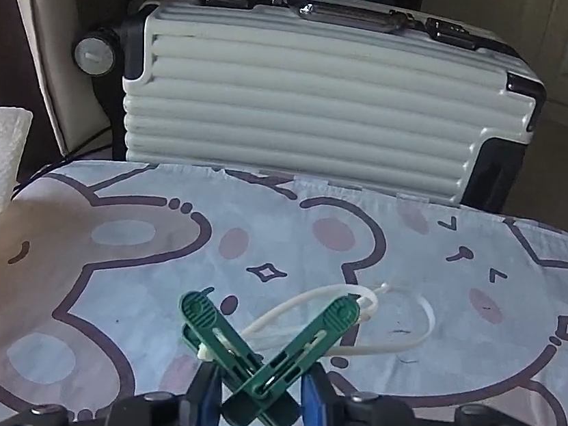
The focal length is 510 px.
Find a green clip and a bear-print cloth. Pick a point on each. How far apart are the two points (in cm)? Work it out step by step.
Green clip: pixel (268, 385), depth: about 13.5 cm
Bear-print cloth: pixel (63, 305), depth: about 42.9 cm
Difference in the image plane: about 18.2 cm
Depth difference = 42.9 - 13.5 = 29.4 cm
Total distance = sqrt(difference in the image plane^2 + depth difference^2) = sqrt(18.2^2 + 29.4^2) = 34.6 cm
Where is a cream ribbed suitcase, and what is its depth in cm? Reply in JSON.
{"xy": [261, 79], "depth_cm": 51.4}
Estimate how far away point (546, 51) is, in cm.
112.7
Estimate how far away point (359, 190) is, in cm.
56.9
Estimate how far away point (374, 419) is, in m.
0.095
